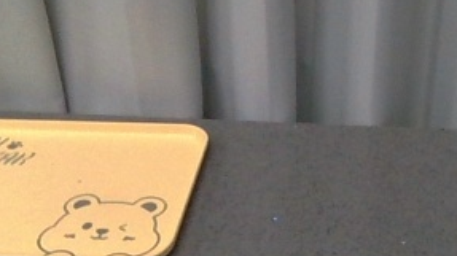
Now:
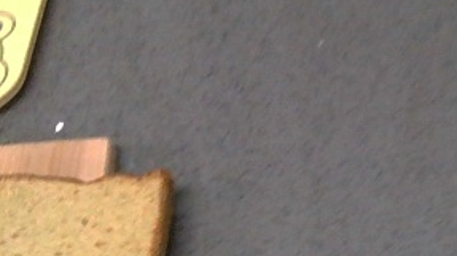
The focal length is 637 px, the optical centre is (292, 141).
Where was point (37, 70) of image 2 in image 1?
[181, 241]
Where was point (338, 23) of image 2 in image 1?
[418, 229]
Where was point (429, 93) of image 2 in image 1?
out of view
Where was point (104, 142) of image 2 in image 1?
out of view
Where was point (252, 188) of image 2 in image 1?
out of view
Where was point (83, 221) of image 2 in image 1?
out of view
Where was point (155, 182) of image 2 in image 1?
out of view
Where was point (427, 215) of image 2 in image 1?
out of view
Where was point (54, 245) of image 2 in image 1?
out of view
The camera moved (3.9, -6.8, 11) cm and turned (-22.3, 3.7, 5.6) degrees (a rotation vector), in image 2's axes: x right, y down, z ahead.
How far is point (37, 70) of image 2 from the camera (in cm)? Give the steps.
Match in image 1: (181, 241)
Lens distortion: small
Corrected for the turn = (181, 241) rotated by (22.3, -3.7, -5.6) degrees = (134, 2)
Disparity in x = 134 - 37 = 97 px
Pixels from centre = 134 - 292 = -158 px
Depth = (focal length * move right - pixels from centre * move ahead) / disparity = (637 * 3.9 - (-158) * 11) / 97 = (2484.3 - (-1738)) / 97 = 4222.3 / 97 = 43.5 cm
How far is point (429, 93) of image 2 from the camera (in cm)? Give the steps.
Match in image 1: out of view, so can't triangulate
Depth: about 40.1 cm
